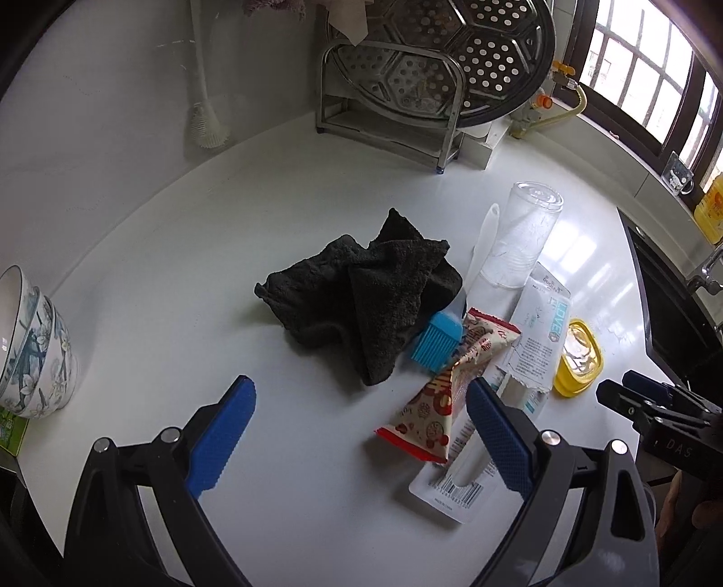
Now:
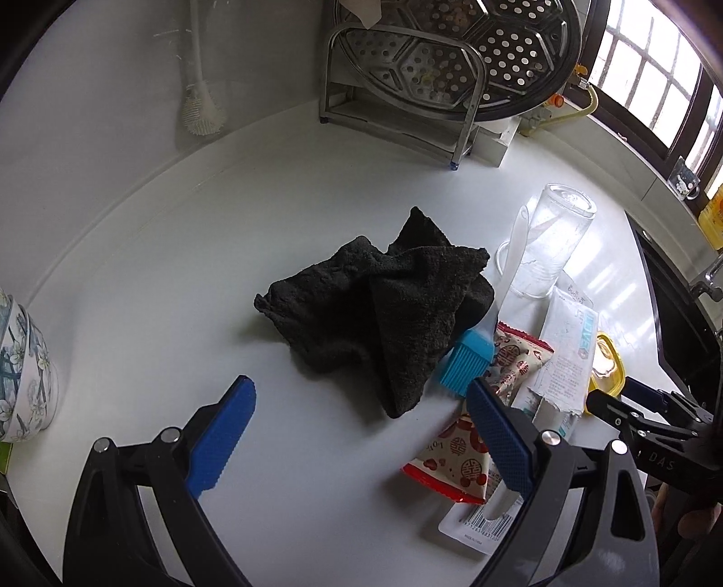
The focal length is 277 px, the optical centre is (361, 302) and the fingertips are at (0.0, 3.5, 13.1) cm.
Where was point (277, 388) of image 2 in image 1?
[273, 366]
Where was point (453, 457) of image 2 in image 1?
[420, 421]
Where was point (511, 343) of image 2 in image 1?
[479, 325]
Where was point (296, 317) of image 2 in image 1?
[289, 302]
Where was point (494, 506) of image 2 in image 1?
[464, 475]
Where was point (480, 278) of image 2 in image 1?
[446, 267]
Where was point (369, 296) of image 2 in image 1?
[349, 283]
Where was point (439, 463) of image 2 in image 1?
[408, 427]
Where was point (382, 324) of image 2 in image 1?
[358, 305]
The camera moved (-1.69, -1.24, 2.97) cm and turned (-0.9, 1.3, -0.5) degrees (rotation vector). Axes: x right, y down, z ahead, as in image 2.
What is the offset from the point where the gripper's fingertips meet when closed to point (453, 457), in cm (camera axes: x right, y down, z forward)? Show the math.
Same point in image 1: (420, 421)
Lens distortion: too large to triangulate
Estimated depth ≈ 11.9 cm
Right of the camera ≈ 4.7 cm
Down from the camera ≈ 7.9 cm
From the fingertips = (right, down, depth) - fingertips = (4.7, 7.9, 11.9) - (0.0, 3.5, 13.1) = (4.7, 4.4, -1.2) cm
Between the fingers? no
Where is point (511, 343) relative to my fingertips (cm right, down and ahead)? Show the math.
Same point in image 1: (479, 325)
Lens distortion: too large to triangulate
Estimated depth ≈ 15.9 cm
Right of the camera ≈ 9.7 cm
Down from the camera ≈ 2.7 cm
From the fingertips = (right, down, depth) - fingertips = (9.7, 2.7, 15.9) - (0.0, 3.5, 13.1) = (9.7, -0.8, 2.8) cm
Between the fingers? no
